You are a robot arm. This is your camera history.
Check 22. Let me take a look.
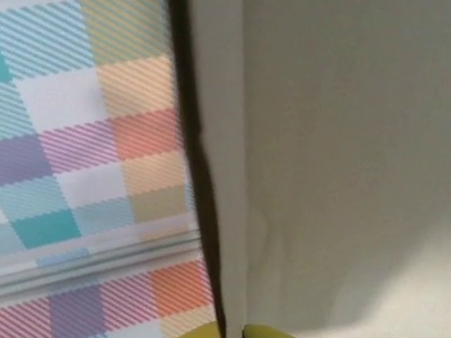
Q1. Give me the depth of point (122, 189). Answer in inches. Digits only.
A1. 29.7

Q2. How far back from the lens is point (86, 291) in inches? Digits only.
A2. 34.3

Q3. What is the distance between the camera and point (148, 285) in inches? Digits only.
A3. 34.6

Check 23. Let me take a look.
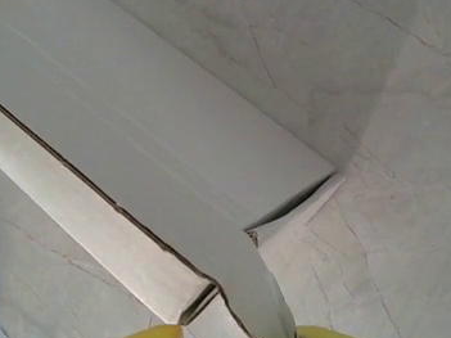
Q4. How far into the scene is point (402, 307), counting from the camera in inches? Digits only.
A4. 8.6

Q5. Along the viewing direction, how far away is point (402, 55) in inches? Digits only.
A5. 8.4

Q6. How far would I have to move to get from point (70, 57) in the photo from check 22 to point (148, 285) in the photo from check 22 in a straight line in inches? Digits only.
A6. 18.5

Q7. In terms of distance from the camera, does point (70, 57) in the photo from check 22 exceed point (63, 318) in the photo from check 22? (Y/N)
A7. N

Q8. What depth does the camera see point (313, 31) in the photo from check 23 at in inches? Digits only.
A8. 8.9

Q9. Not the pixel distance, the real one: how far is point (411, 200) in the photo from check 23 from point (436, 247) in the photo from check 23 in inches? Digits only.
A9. 0.9

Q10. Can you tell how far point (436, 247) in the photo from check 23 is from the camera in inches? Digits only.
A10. 8.4

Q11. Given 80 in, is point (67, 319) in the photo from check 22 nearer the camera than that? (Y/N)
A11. Y

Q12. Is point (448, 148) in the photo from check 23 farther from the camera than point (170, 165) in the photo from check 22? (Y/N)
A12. N

